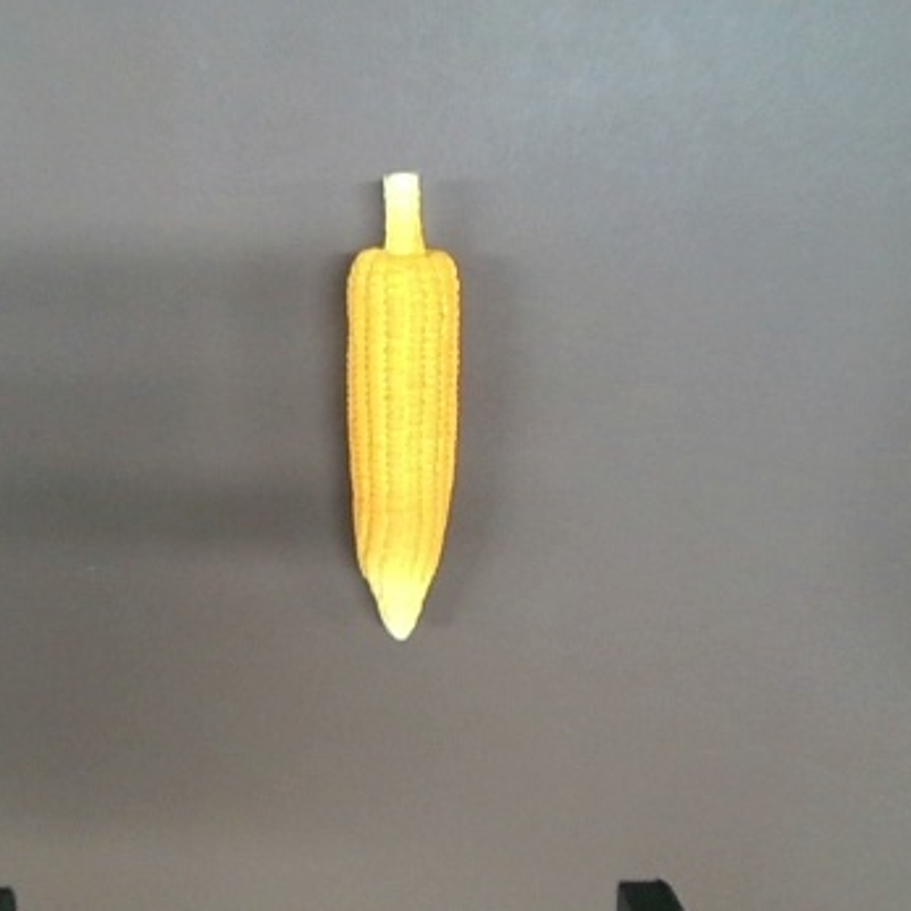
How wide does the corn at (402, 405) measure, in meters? 0.049
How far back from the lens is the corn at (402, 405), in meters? 0.433
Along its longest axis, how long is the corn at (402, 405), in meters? 0.213
